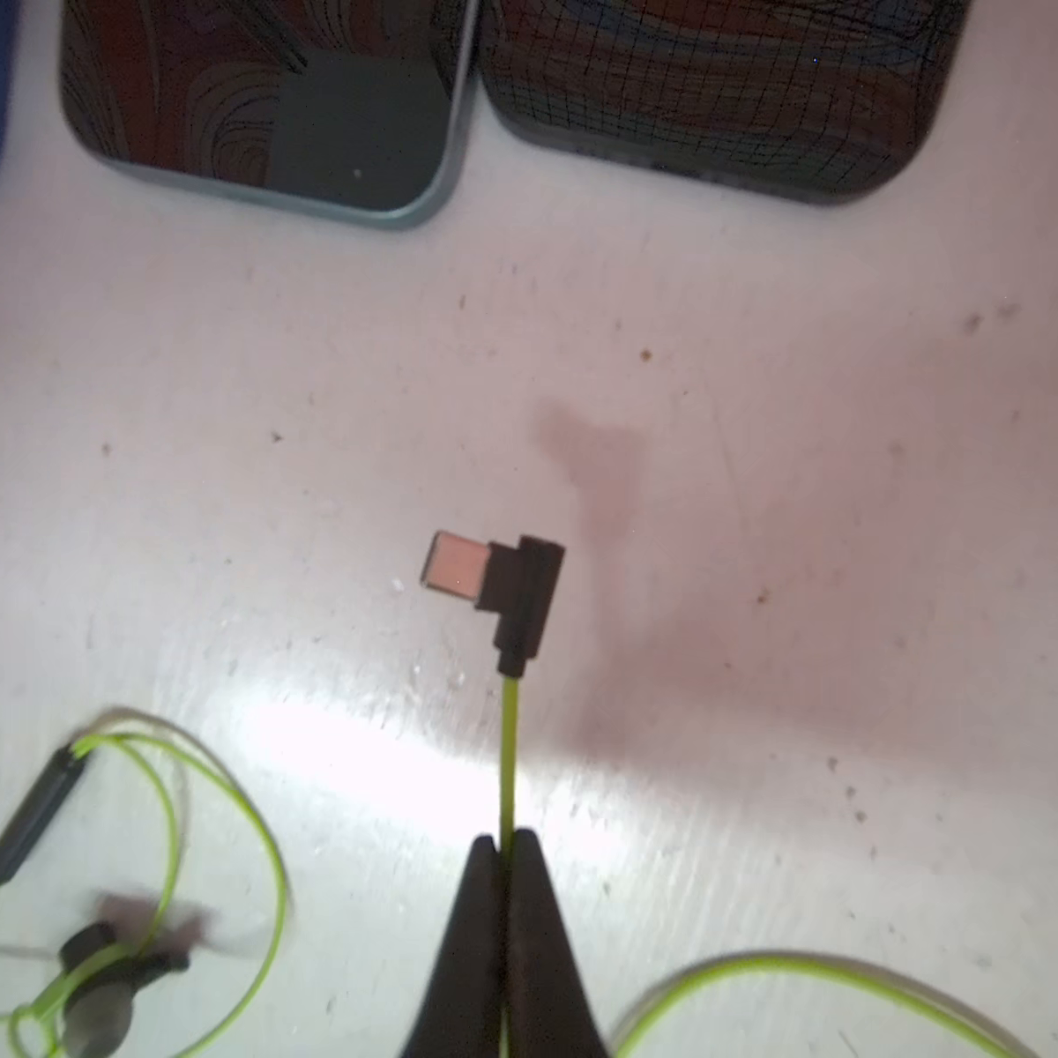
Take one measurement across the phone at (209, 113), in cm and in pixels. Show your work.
Actual size ≈ 7.2 cm
Endpoints: (66, 113), (467, 113)
Size in pixels = 467 - 66 = 401 px
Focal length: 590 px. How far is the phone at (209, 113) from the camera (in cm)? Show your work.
Depth = focal length · actual size / size in pixels = 590 · 7.2 / 401 = 10.6 cm
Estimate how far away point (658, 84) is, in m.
0.096
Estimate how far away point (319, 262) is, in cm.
11.1
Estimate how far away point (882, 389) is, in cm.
10.4
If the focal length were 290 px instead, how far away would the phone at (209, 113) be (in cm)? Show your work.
Depth = focal length · actual size / size in pixels = 290 · 7.2 / 401 = 5.2 cm
